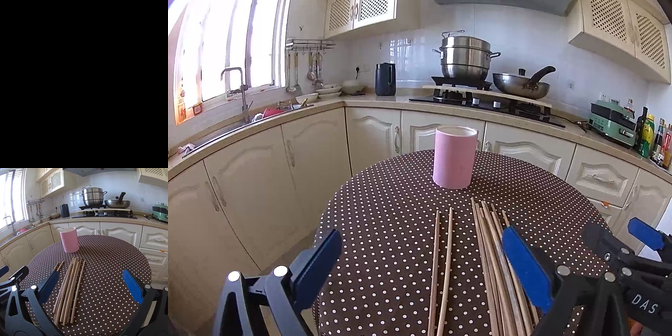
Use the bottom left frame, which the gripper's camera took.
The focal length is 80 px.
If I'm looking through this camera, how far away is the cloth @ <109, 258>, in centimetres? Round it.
Approximately 31 centimetres

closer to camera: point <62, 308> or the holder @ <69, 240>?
Point <62, 308>

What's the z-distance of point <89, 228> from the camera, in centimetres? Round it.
Approximately 81 centimetres

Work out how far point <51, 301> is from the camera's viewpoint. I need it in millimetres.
Approximately 183 millimetres

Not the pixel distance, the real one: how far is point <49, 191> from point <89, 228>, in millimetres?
Approximately 1188 millimetres

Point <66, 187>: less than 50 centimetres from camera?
No

